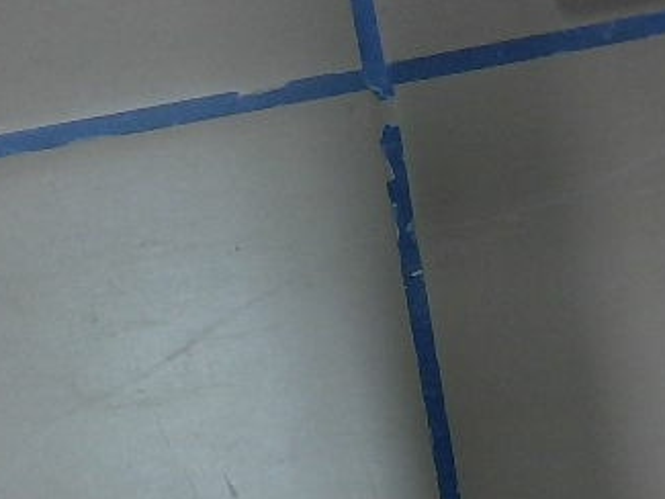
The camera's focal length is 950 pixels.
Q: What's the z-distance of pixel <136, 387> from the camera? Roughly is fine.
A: 0.45 meters from the camera.
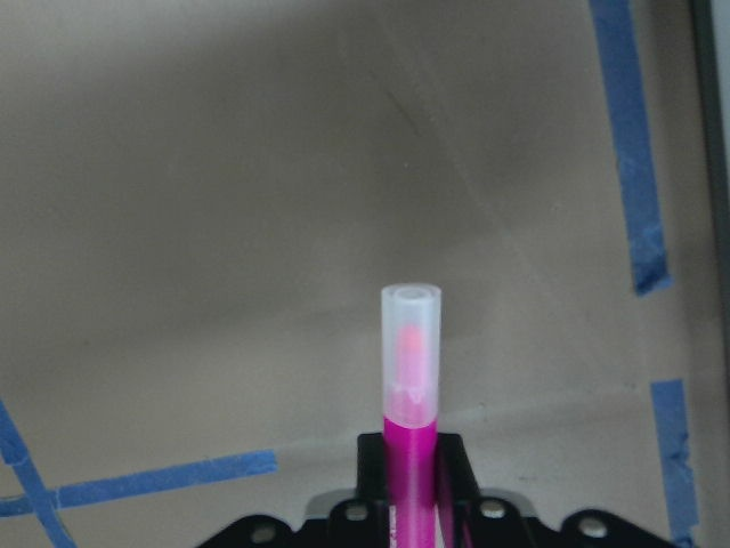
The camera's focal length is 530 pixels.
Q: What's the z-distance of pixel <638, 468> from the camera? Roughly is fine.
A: 0.18 meters from the camera.
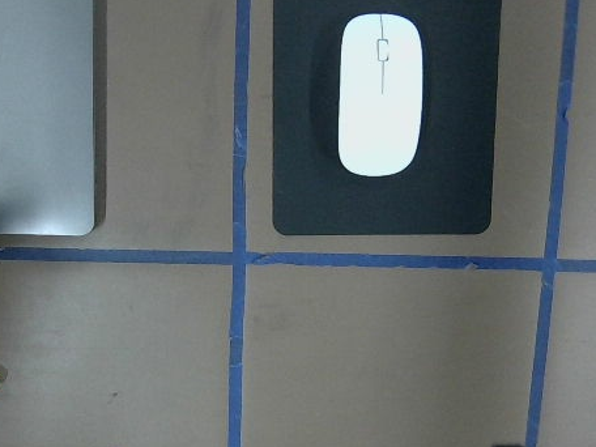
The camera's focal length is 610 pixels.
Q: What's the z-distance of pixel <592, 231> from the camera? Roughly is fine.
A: 0.48 meters from the camera.
